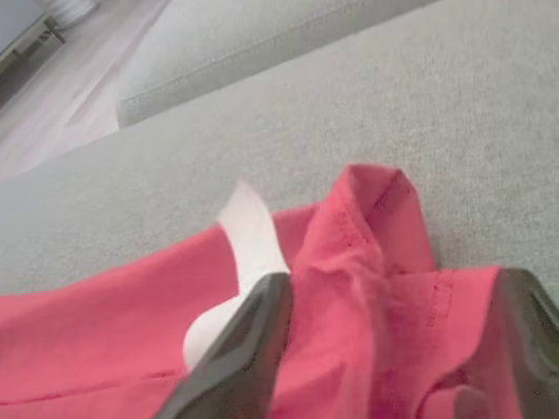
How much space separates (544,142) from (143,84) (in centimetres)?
55.3

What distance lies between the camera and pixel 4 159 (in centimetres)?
209.7

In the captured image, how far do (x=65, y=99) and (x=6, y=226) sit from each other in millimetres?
2033

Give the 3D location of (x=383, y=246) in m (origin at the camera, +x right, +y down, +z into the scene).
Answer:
(0.031, 0.011, 0.152)

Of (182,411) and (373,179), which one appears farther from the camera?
(373,179)

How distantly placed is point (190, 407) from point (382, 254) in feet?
0.279

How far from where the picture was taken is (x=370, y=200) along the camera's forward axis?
0.157 metres

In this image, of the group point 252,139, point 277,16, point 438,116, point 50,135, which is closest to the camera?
point 438,116

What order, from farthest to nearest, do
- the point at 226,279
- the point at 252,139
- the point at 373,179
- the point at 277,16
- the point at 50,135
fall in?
1. the point at 50,135
2. the point at 277,16
3. the point at 252,139
4. the point at 226,279
5. the point at 373,179

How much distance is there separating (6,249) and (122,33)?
8.119 feet

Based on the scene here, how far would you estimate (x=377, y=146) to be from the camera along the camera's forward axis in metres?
0.224

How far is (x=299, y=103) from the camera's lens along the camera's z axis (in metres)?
0.303

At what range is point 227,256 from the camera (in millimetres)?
187

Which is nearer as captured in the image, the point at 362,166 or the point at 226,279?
the point at 362,166

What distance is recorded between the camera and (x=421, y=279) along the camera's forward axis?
136mm

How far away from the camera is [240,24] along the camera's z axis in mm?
594

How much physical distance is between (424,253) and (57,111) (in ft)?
7.435

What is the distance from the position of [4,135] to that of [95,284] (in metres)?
2.376

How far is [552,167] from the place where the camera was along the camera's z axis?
6.48 inches

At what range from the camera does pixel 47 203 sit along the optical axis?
0.398m

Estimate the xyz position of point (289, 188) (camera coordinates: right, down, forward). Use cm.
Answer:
(0.5, -0.9, 23.6)

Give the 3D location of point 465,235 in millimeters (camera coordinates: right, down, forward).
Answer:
(61, 8, 164)

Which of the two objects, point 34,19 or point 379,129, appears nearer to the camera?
point 379,129
